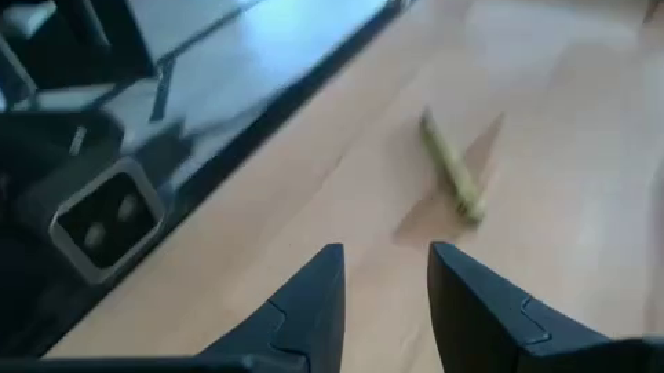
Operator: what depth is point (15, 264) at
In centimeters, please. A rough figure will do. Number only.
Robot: 22
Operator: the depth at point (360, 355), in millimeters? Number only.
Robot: 182
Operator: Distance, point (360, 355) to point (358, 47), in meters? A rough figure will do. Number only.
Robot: 0.25
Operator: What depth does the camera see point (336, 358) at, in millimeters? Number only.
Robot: 85
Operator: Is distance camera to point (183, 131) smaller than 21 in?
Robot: yes
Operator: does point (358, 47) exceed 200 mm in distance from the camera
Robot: yes
